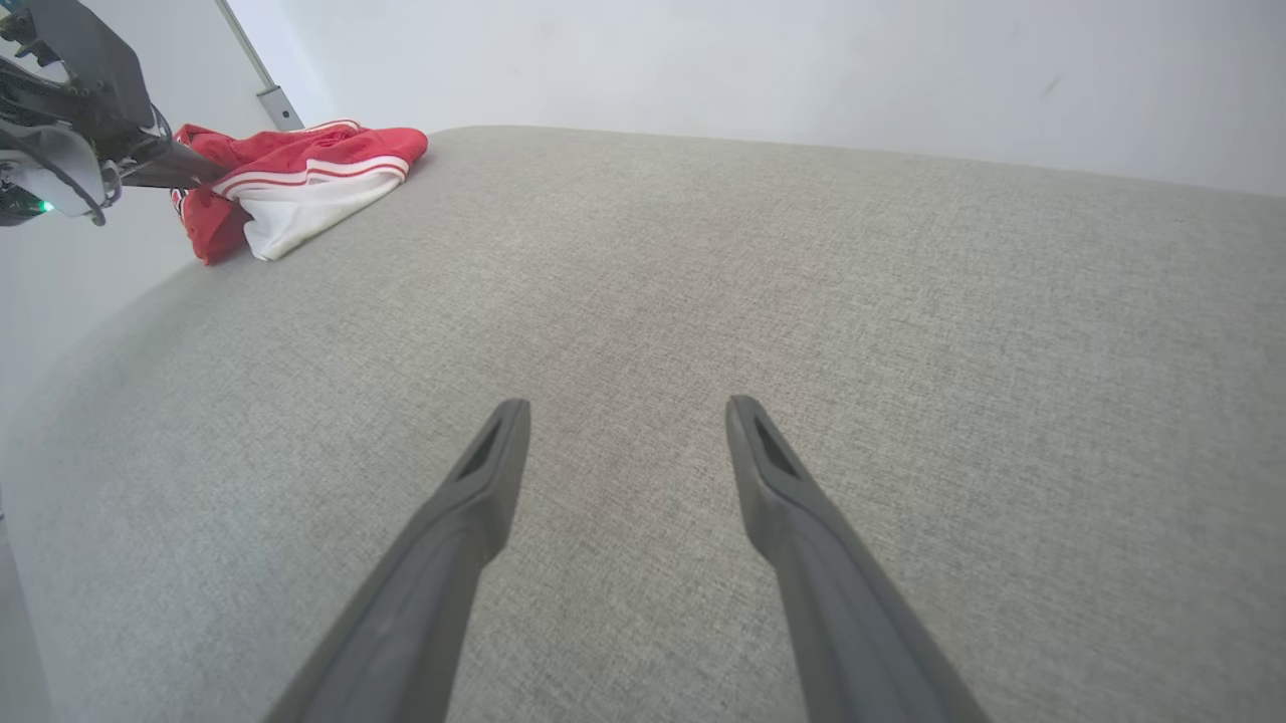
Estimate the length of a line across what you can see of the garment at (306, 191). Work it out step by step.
Real size ~ 16.6 cm
Edge pixels: (173, 195), (392, 189)
Apparent size = sqrt((392 - 173)**2 + (195 - 189)**2) = 219 px
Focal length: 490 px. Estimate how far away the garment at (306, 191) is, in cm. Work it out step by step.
Depth = focal length * real size / apparent size = 490 * 16.6 / 219 = 37.1 cm
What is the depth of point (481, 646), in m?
0.134
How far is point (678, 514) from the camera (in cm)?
14.4
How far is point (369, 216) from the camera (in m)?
0.339
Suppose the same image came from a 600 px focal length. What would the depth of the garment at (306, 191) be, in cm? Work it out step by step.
Depth = focal length * real size / apparent size = 600 * 16.6 / 219 = 45.5 cm
